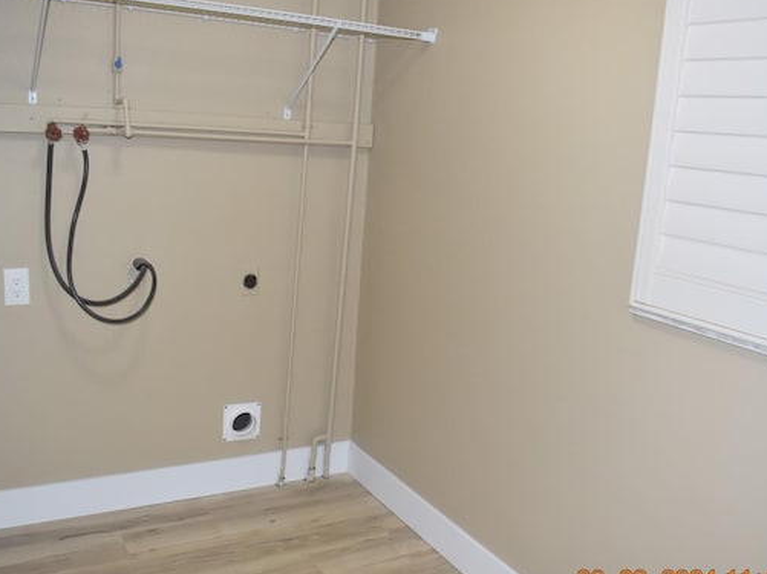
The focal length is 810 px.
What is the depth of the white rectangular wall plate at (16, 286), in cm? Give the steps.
Endpoints: (16, 268), (16, 305)
Physical size ≈ 12.4 cm
Apparent size = 305 - 268 = 37 px
Depth = focal length · physical size / apparent size = 810 · 12.4 / 37 = 271.5 cm
